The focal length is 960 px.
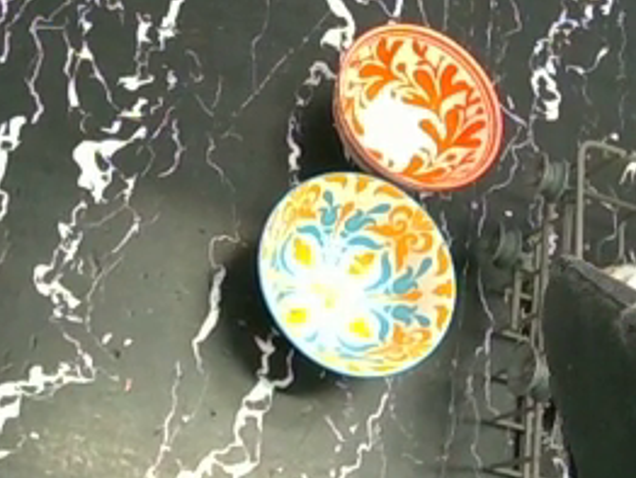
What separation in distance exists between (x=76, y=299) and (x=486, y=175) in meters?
0.298

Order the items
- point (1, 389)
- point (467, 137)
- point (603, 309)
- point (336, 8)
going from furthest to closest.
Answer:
point (336, 8) → point (467, 137) → point (1, 389) → point (603, 309)

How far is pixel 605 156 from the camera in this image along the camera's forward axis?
28.35 inches

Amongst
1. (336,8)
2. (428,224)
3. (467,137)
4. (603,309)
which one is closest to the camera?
(603,309)

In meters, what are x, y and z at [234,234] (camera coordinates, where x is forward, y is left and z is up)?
(0.585, 0.052, 0.004)

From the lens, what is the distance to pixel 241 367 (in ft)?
1.842

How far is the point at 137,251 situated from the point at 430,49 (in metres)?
0.236

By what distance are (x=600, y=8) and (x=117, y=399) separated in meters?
0.499

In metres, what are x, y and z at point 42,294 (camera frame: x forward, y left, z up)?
(0.530, 0.154, -0.031)

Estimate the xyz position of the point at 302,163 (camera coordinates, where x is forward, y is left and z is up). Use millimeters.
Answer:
(620, 11, 50)

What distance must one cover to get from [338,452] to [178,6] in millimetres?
302

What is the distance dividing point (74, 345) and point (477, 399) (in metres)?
0.252

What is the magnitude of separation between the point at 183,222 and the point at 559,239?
270 millimetres

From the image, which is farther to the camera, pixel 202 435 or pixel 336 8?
pixel 336 8

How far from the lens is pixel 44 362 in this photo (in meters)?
0.519

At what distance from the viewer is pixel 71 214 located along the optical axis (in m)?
0.551

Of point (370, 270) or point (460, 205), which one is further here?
point (460, 205)

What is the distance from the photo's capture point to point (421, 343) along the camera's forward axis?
55.4 cm

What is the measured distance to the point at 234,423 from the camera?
1.802 ft

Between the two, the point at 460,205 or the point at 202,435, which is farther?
the point at 460,205

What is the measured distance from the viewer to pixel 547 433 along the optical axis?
2.048 feet

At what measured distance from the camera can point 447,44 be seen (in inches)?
24.75

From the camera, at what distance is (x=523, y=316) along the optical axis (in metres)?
0.646
